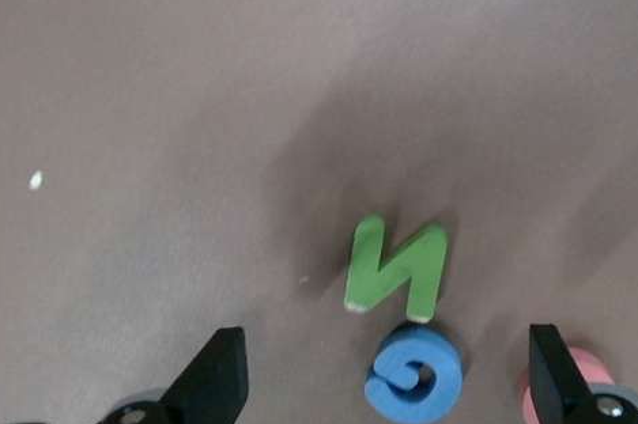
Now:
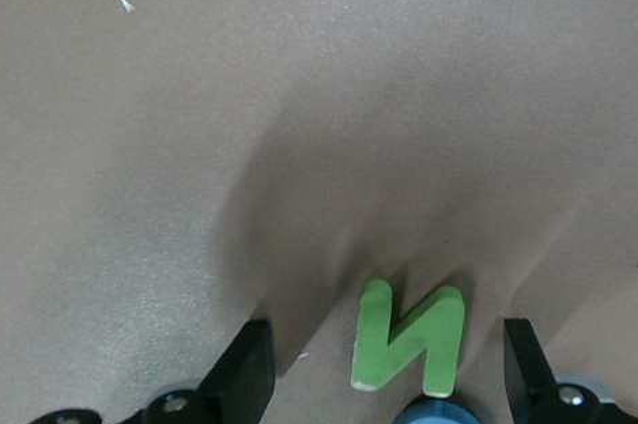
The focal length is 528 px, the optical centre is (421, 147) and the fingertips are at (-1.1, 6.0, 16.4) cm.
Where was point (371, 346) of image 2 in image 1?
[363, 271]
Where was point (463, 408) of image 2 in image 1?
[442, 335]
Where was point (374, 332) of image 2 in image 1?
[366, 259]
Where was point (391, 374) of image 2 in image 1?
[379, 297]
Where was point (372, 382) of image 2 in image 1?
[362, 304]
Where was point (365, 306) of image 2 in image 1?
[359, 236]
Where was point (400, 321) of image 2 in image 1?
[390, 252]
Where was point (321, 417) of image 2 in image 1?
[316, 336]
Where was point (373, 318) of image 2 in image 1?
[366, 247]
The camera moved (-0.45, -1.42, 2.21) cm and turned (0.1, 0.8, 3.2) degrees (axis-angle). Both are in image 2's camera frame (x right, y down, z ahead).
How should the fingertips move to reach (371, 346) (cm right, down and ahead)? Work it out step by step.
Match in image 1: (363, 271)
Lens distortion: small
Without the rotation = (363, 271) rotated by (-0.1, -0.8, -3.2) degrees = (363, 275)
Shift in y = 275 − 346 = -71 px
Pixels from centre = 275 − 147 = 128 px
Depth = (focal length × move down − pixels from centre × move ahead) ÷ shift = (528 × (-1.42) − 128 × 2.21) ÷ (-71) = (-749.76 − 282.88) ÷ (-71) = -1032.64 ÷ (-71) = 14.5 cm
Right of the camera = (x − centre x) × depth ÷ focal length = (371 − 421) × 14.5 ÷ 528 = -1.4 cm
Down from the camera = (y − centre y) × depth ÷ focal length = (346 − 147) × 14.5 ÷ 528 = 5.5 cm
Offset = (right, down, depth) − fingertips = (-1.4, 5.5, 14.5) − (-1.1, 6.0, 16.4) = (-0.3, -0.5, -1.9) cm
Would closing now pinch that exact spot? yes
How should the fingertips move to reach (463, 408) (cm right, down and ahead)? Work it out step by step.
Match in image 1: (442, 335)
Lens distortion: small
Without the rotation = (442, 335) rotated by (-0.1, -0.8, -3.2) degrees = (445, 335)
Shift in y = 335 − 408 = -73 px
Pixels from centre = 335 − 147 = 188 px
Depth = (focal length × move down − pixels from centre × move ahead) ÷ shift = (528 × (-1.42) − 188 × 2.21) ÷ (-73) = (-749.76 − 415.48) ÷ (-73) = -1165.24 ÷ (-73) = 16.0 cm
Right of the camera = (x − centre x) × depth ÷ focal length = (463 − 421) × 16.0 ÷ 528 = 1.3 cm
Down from the camera = (y − centre y) × depth ÷ focal length = (408 − 147) × 16.0 ÷ 528 = 7.9 cm
Offset = (right, down, depth) − fingertips = (1.3, 7.9, 16.0) − (-1.1, 6.0, 16.4) = (2.4, 1.9, -0.4) cm
Would closing now pinch that exact spot? no
